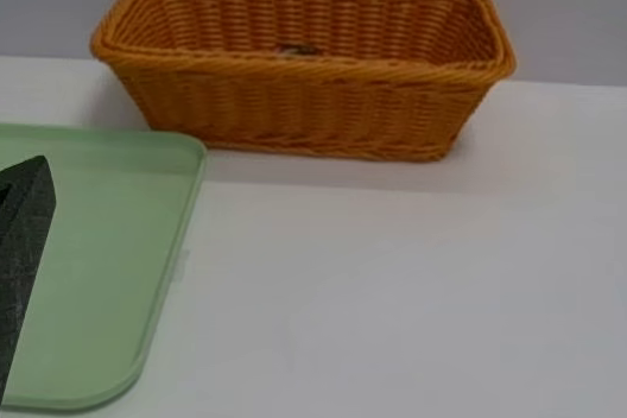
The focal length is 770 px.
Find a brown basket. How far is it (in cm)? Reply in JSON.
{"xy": [274, 64], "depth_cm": 50.1}
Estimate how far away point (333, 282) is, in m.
0.45
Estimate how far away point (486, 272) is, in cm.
45.8
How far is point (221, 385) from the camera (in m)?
0.38
